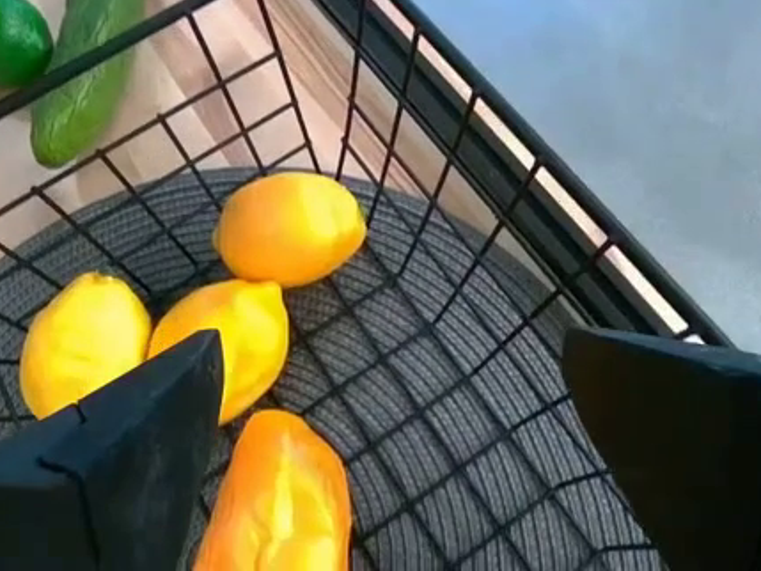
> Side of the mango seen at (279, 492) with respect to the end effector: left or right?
Pretty sure it's left.
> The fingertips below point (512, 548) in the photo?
No.
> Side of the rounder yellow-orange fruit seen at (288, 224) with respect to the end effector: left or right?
Pretty sure it's left.
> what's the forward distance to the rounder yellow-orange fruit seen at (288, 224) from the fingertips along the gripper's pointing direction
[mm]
139 mm.
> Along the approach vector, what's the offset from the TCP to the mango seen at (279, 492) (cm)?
Roughly 6.3 cm.
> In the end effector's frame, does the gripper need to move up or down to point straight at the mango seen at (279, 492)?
Move the gripper down.
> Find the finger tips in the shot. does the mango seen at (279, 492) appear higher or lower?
The mango seen at (279, 492) is lower in the shot.
